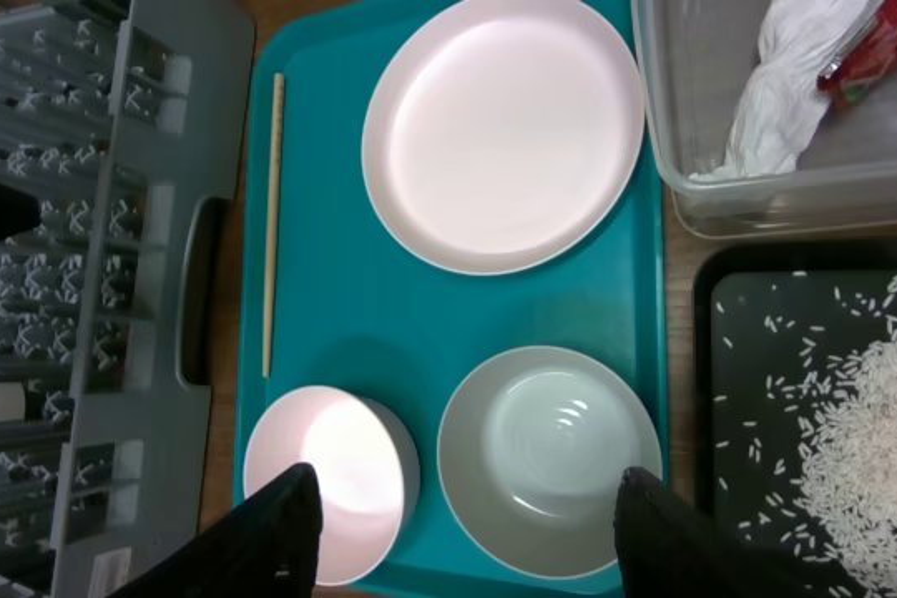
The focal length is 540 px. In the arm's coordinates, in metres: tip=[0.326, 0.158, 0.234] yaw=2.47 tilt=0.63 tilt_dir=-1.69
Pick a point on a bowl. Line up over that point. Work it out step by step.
Bowl: at (545, 424)
Where the gripper would land: (608, 394)
Offset right in the image ≈ -0.037 m
Offset up in the image ≈ -0.019 m
Image right, in the arm's axes = (cos(yaw), sin(yaw)) = (cos(2.47), sin(2.47)) = (-0.783, 0.622)
Image up, in the arm's axes = (-sin(yaw), cos(yaw)) = (-0.622, -0.783)
Move = offset right · image right + offset up · image up = -0.037 · (-0.783, 0.622) + (-0.019) · (-0.622, -0.783) = (0.041, -0.008) m
Goal = tip + move = (0.326, 0.158) + (0.041, -0.008) = (0.367, 0.150) m
Length of the move = √(0.041² + (-0.008)²) = 0.042 m
Lined up already (within 0.02 m)? 0.042 ≥ 0.02, so no
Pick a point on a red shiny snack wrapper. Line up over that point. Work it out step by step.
Red shiny snack wrapper: at (847, 83)
Where the gripper would land: (608, 394)
Offset right in the image ≈ 0.119 m
Offset up in the image ≈ 0.156 m
Image right, in the arm's axes = (cos(yaw), sin(yaw)) = (cos(2.47), sin(2.47)) = (-0.783, 0.622)
Image up, in the arm's axes = (-sin(yaw), cos(yaw)) = (-0.622, -0.783)
Move = offset right · image right + offset up · image up = 0.119 · (-0.783, 0.622) + 0.156 · (-0.622, -0.783) = (-0.190, -0.048) m
Goal = tip + move = (0.326, 0.158) + (-0.190, -0.048) = (0.136, 0.110) m
Length of the move = √((-0.190)² + (-0.048)²) = 0.196 m
Lined up already (within 0.02 m)? 0.196 ≥ 0.02, so no
